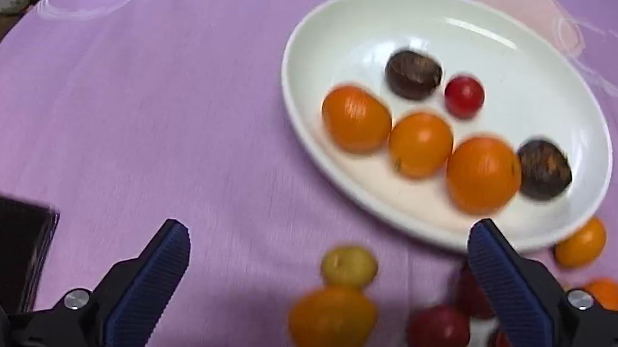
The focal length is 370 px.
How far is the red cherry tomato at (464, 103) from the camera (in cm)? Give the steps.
Real size ≈ 3.2 cm
Opposite edges: (464, 75), (464, 120)
Size in the image = 120 - 75 = 45 px
Depth = focal length · real size / size in the image = 370 · 3.2 / 45 = 26.3 cm
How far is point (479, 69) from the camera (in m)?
0.299
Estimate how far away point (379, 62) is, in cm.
28.6
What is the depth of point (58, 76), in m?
0.247
